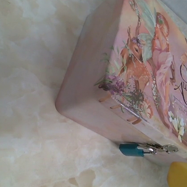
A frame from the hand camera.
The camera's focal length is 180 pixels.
Question: Give me the side offset to the pink tin located at [149, 86], measured from the fingertips. Tell me briefly.
Answer: From here, 70 mm right.

Question: If we only count the gripper's forward direction, how far is the pink tin located at [149, 86] from the fingertips? Tell me briefly.
Answer: Looks like 102 mm.

